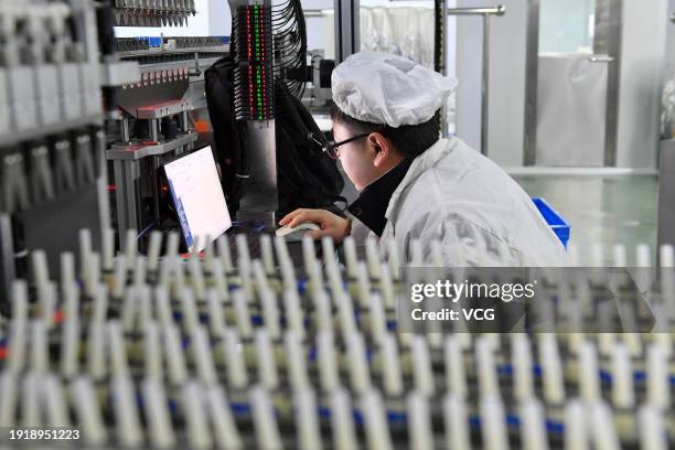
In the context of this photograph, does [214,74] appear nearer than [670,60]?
Yes

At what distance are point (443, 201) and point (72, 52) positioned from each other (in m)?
1.01

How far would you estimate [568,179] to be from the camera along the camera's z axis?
24.8 feet

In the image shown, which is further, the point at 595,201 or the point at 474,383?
the point at 595,201

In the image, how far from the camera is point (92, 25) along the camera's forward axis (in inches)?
49.8

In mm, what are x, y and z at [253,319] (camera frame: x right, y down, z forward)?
(-111, 125, 1073)

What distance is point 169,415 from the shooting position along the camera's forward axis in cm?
83

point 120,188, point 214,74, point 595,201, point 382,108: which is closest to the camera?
point 382,108

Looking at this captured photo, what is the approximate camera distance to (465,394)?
33.3 inches

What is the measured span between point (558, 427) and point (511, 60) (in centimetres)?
714

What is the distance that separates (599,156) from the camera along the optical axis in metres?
7.71

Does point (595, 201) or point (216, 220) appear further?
point (595, 201)

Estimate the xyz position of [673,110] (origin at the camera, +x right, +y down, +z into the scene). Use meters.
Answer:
(3.00, -1.02, 7.27)

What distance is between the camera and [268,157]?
9.87 ft

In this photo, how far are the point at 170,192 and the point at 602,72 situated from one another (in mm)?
5961

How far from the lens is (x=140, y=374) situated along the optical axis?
0.91m

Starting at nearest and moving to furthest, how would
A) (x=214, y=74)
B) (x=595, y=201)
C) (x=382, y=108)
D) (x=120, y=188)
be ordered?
(x=382, y=108) → (x=120, y=188) → (x=214, y=74) → (x=595, y=201)

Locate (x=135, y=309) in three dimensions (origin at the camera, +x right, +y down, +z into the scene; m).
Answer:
(-0.26, 0.11, 1.04)

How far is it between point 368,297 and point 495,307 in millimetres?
333

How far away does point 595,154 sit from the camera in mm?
7715

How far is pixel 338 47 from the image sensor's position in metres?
3.67

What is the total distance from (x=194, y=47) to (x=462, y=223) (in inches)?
88.8

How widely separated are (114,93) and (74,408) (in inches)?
25.6
